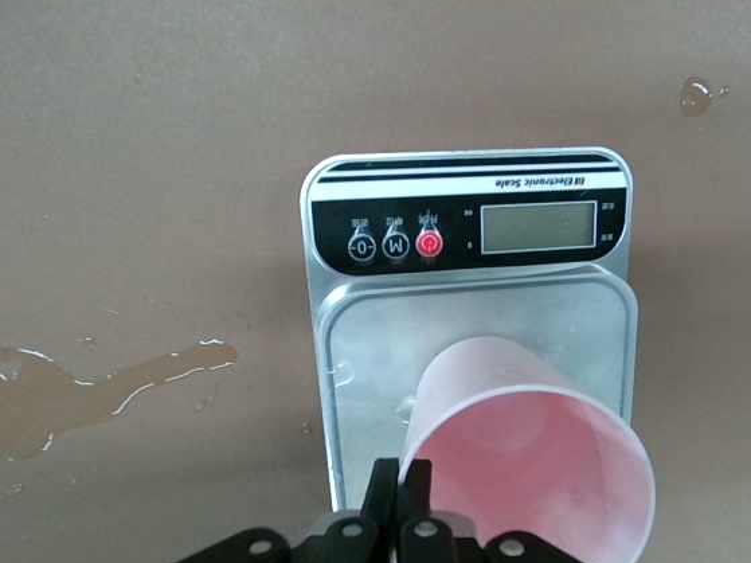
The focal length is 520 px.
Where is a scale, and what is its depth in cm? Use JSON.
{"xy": [437, 249], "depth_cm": 23.2}
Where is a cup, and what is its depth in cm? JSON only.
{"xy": [529, 456], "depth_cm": 21.2}
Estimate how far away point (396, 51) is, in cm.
22.6
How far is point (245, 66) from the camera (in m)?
0.217
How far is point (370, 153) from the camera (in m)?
0.236
